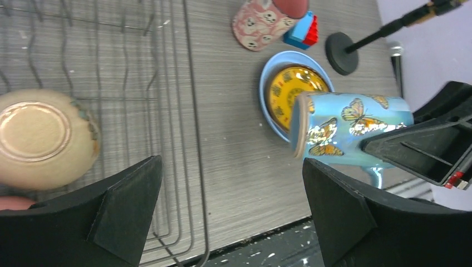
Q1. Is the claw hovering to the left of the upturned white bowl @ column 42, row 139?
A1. No

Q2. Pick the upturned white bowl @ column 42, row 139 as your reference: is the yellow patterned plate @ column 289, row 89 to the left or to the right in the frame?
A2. right

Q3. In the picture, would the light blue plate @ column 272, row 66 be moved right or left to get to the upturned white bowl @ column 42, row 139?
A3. left

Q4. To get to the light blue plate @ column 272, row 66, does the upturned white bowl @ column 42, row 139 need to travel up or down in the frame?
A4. up

